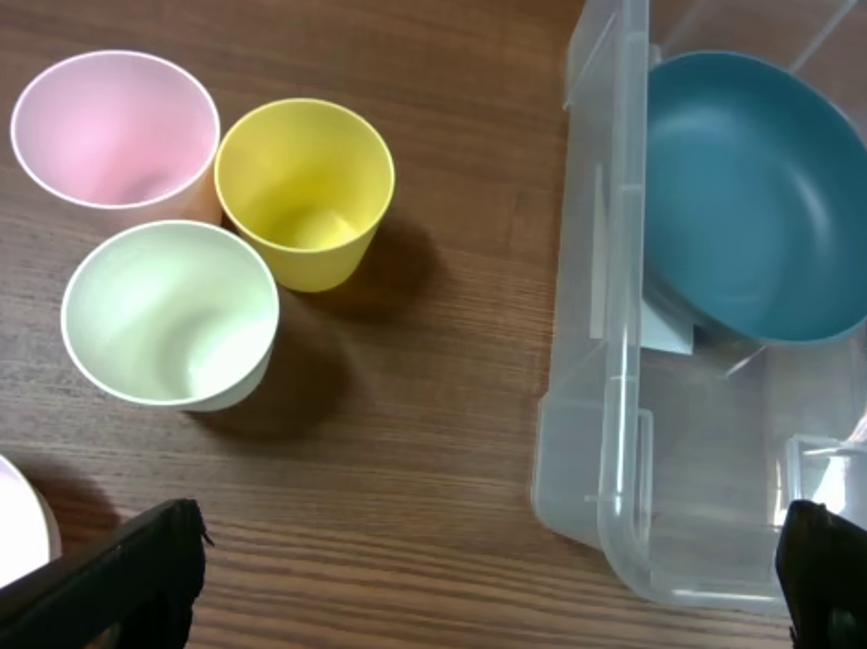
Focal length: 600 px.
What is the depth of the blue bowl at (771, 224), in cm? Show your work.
True size ≈ 18.0 cm
Edges: (768, 340), (774, 67)
Size in pixels = √((774 - 768)² + (340 - 67)²) = 273 px
Distance = focal length · true size / size in pixels = 600 · 18.0 / 273 = 39.6 cm
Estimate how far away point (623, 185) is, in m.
0.240
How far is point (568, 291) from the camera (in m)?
0.356
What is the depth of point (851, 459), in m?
0.392
